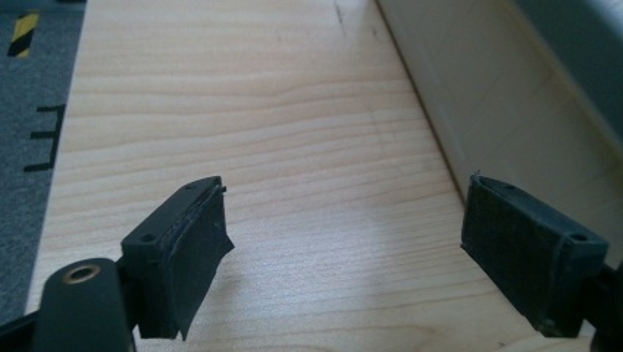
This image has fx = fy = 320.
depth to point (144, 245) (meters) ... 0.063
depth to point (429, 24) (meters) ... 0.157
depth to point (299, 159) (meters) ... 0.152
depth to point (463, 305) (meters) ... 0.129
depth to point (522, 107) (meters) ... 0.109
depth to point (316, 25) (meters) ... 0.201
